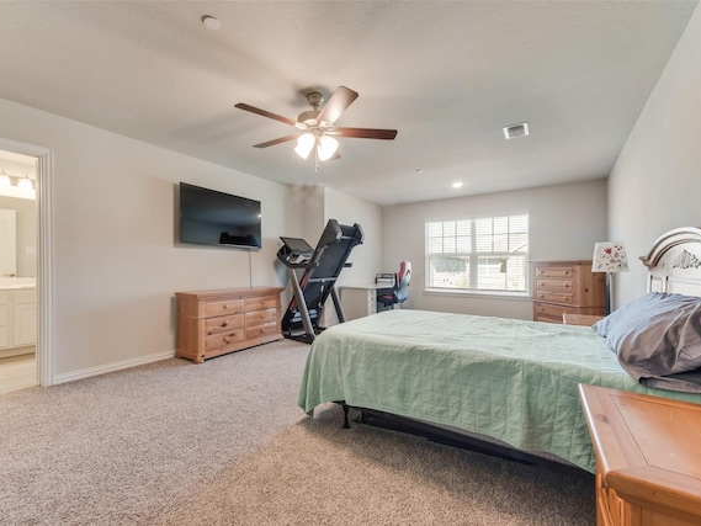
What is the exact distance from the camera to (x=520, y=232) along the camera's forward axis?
5376mm

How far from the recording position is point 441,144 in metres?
3.34

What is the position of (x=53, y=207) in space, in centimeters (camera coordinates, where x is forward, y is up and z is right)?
(264, 49, -263)

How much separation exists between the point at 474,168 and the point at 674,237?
258 cm

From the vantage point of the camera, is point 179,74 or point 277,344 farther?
point 277,344

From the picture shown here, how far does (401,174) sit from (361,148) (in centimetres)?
115

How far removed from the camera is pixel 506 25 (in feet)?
5.61

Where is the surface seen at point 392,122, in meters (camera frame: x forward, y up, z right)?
(2.81, 1.25, 0.36)

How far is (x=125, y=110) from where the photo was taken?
2551 millimetres

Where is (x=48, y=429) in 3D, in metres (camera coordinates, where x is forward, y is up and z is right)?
(1.94, -1.08, -1.97)

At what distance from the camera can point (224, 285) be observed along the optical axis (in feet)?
13.5

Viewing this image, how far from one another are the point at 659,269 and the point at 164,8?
3.24 m

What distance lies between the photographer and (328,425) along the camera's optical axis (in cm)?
210

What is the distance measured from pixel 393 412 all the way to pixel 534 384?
739 millimetres

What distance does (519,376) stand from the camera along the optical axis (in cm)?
151

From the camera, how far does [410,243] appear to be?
6.32 m

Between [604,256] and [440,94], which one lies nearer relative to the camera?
[440,94]

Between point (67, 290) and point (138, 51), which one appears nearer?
point (138, 51)

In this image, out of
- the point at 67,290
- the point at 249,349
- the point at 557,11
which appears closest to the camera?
the point at 557,11

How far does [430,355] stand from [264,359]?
2.34 meters

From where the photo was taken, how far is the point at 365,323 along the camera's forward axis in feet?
7.76

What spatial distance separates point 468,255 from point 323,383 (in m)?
4.54

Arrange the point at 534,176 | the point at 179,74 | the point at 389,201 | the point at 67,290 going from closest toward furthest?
the point at 179,74 < the point at 67,290 < the point at 534,176 < the point at 389,201
